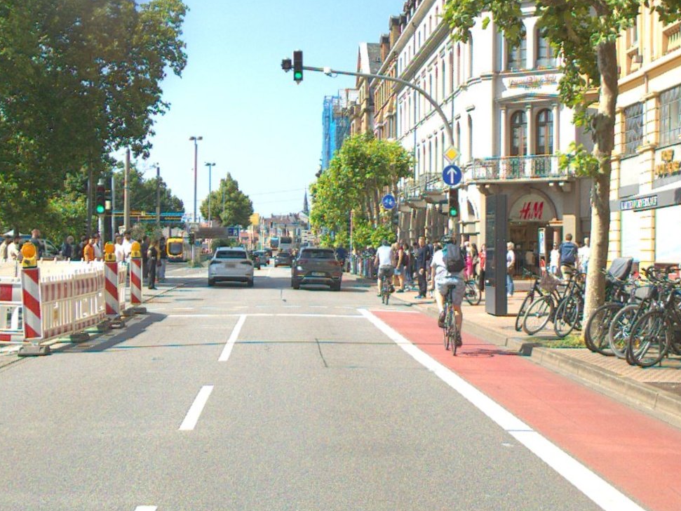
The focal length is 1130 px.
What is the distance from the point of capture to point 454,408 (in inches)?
433

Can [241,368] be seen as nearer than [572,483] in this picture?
No

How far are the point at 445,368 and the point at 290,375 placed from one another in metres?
2.34

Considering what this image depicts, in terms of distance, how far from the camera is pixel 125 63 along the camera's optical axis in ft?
160

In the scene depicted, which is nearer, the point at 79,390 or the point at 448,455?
the point at 448,455

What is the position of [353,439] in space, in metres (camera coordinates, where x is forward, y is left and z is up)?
(8.97, -0.10, -1.38)

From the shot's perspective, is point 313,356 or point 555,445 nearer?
point 555,445

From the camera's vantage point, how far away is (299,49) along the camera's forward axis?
32425 mm

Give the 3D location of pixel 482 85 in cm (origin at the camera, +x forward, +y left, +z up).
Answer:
(5346, -668, 763)

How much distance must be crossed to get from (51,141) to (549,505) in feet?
140

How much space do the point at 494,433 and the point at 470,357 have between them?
6914 millimetres

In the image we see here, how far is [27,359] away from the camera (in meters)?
16.8

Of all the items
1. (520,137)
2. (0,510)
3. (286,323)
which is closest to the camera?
(0,510)

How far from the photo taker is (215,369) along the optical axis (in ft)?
46.6

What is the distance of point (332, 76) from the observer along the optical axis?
32.9 metres

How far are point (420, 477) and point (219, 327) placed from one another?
46.6 feet

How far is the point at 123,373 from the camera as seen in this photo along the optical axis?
13972mm

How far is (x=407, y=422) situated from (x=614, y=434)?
1.78 m

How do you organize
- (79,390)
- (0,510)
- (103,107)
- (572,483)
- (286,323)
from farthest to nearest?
1. (103,107)
2. (286,323)
3. (79,390)
4. (572,483)
5. (0,510)

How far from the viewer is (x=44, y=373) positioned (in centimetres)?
1415

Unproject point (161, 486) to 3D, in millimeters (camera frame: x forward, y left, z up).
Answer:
(7220, 1143, -1403)

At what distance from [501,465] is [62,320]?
12.0 m

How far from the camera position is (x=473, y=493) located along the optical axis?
7070mm
